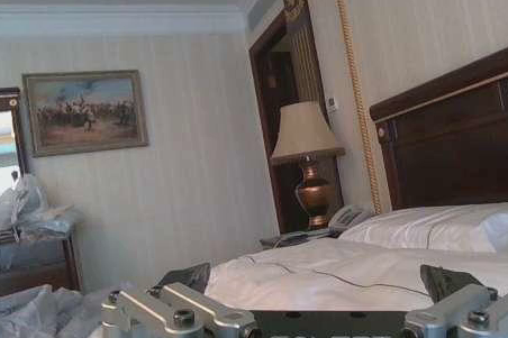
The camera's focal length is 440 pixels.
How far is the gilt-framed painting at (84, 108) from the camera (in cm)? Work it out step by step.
True size ≈ 61.1 cm
Edges: (81, 72), (89, 151)
Apparent size = √((89 − 81)² + (151 − 72)²) = 79 px
Depth = focal length × true size / apparent size = 440 × 61.1 / 79 = 340.3 cm
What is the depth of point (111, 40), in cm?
343.7
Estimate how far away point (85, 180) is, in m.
3.26
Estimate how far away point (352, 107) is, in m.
2.47
